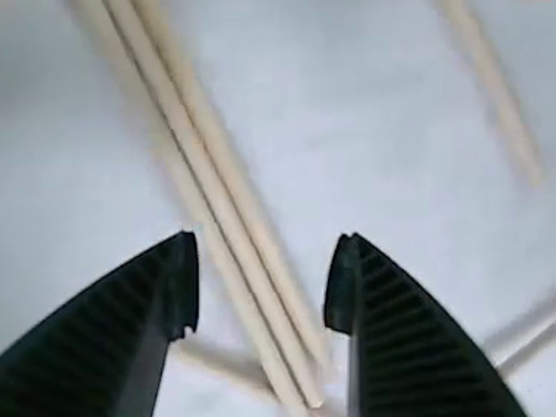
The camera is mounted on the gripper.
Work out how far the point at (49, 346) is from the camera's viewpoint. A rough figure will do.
about 97 millimetres
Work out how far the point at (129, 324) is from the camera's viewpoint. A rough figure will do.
about 104 millimetres
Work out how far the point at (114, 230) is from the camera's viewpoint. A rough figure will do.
about 169 millimetres
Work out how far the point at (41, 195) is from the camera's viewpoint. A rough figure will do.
about 163 millimetres
